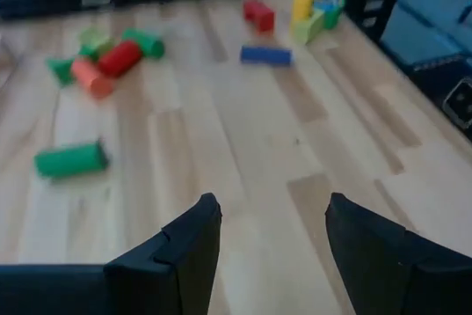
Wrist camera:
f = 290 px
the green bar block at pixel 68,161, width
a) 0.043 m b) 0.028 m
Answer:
b) 0.028 m
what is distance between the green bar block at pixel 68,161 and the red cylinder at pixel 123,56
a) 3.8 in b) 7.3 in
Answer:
b) 7.3 in
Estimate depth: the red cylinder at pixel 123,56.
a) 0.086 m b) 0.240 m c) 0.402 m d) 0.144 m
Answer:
c) 0.402 m
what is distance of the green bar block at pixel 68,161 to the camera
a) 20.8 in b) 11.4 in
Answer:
b) 11.4 in
